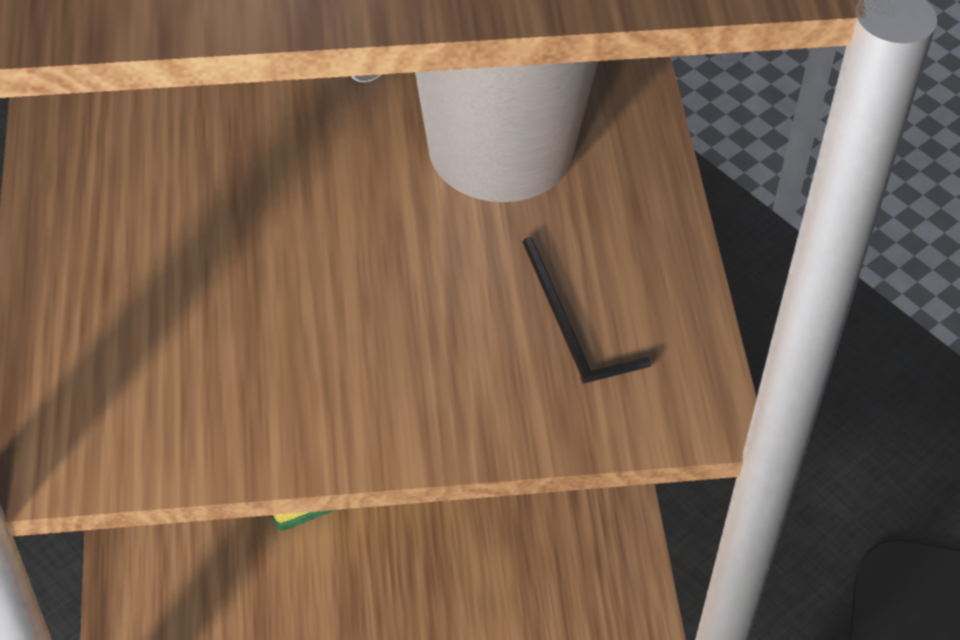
Estimate the camera's range to point [695, 504]. Measure in inches. No need to be exact.
38 inches.
What's the camera's distance to point [938, 591]? Measure in inches. No need to be exact.
36 inches.
From this vantage point, how far off is the hex key at [568, 329]? Measure in inches. No need to be exact.
22 inches.
Estimate the camera's range to point [564, 373]. Measure in inches. No need to be exact.
22 inches.
What distance separates point [262, 164] from the camera? Measure in inches. No need to be exact.
24 inches.
What is the distance between the camera and point [321, 312]? Measure in inches. No need to be exact.
22 inches.
How distant is point [915, 552] from the hex key at [568, 329]? Measure in inches. No need to be exact.
18 inches.
Give me the range from the camera to point [915, 552]. Measure in inches. No need to be exact.
37 inches.
